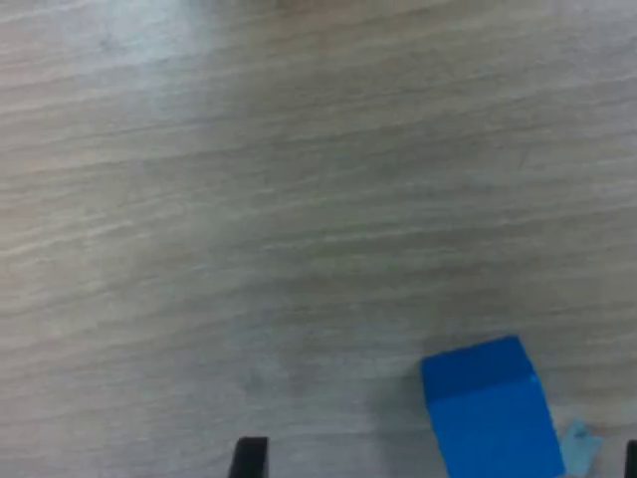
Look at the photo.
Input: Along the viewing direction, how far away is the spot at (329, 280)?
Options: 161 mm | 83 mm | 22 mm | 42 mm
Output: 161 mm
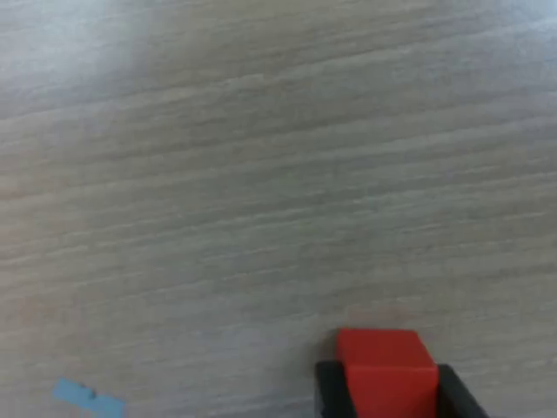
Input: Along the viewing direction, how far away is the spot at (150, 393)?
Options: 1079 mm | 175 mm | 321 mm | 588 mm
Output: 175 mm
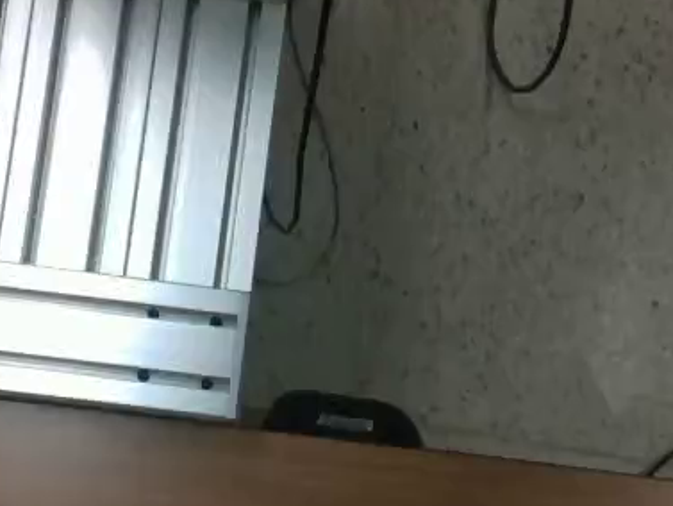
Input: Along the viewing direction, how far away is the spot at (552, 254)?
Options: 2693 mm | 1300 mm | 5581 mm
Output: 1300 mm
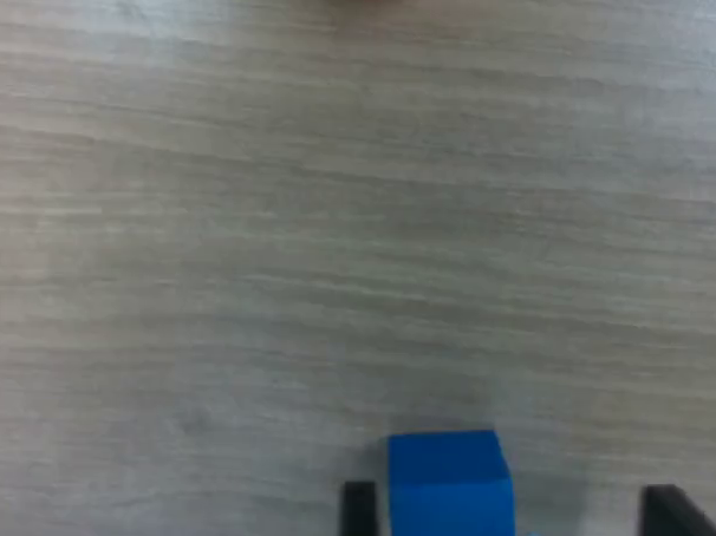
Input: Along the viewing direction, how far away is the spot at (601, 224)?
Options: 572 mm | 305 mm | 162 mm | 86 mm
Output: 162 mm
